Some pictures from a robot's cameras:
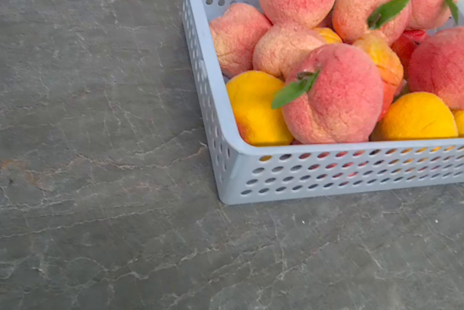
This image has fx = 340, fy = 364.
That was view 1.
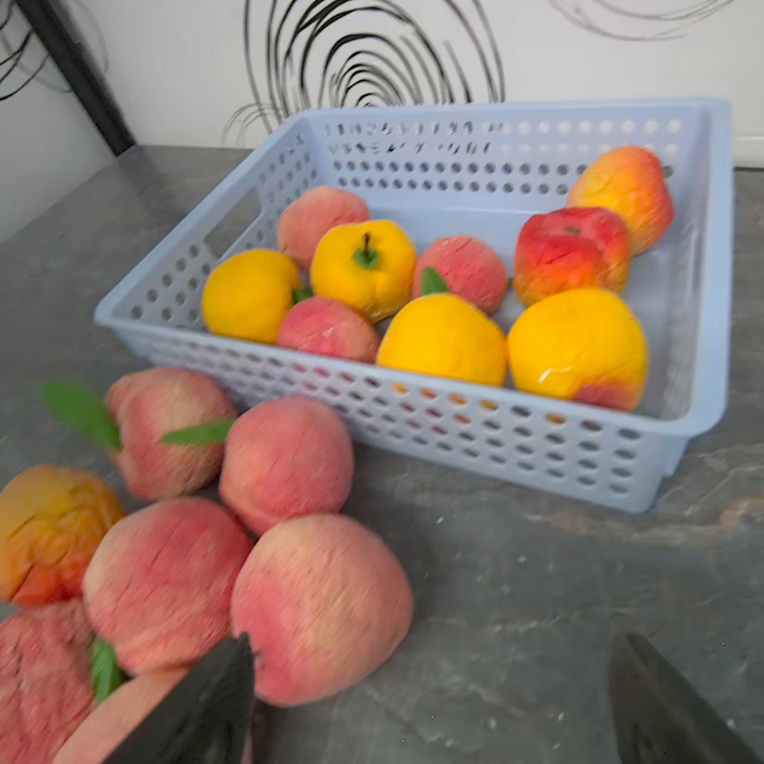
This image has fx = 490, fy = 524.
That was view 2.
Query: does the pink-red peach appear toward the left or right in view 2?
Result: left
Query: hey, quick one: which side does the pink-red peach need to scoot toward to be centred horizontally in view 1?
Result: left
